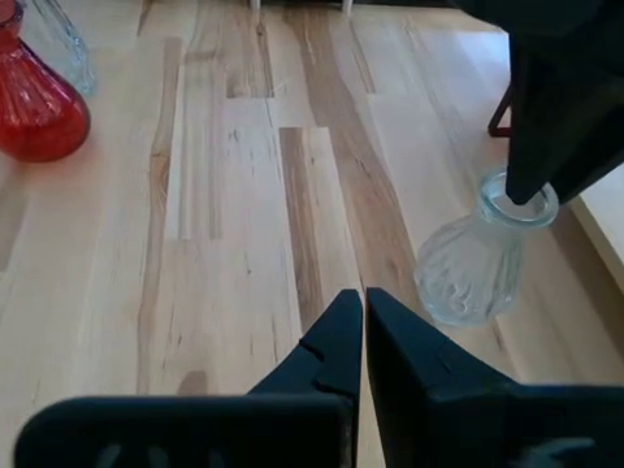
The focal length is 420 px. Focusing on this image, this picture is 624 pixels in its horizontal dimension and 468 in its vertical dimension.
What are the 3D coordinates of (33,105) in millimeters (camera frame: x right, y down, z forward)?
(-190, -88, 291)

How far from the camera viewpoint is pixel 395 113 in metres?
0.398

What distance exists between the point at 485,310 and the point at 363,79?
27.4 centimetres

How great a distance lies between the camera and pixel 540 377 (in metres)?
0.262

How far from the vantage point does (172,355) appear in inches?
9.82

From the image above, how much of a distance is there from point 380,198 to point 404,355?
0.273 metres

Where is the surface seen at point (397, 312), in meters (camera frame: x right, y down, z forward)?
(0.018, 0.016, 0.088)

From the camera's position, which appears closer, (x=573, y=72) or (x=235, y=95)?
(x=573, y=72)

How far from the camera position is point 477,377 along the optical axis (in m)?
0.061

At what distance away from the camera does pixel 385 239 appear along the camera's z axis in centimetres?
31.2

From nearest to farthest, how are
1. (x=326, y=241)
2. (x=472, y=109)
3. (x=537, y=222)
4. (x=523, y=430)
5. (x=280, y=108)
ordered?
1. (x=523, y=430)
2. (x=537, y=222)
3. (x=326, y=241)
4. (x=280, y=108)
5. (x=472, y=109)

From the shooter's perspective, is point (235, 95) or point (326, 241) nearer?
point (326, 241)

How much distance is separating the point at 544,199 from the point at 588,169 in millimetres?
21

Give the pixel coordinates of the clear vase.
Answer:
(479, 265)

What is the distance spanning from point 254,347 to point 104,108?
0.250 metres

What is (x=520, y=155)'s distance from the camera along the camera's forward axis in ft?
0.579

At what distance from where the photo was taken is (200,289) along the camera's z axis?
10.84 inches

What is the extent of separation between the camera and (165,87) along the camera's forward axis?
386 millimetres
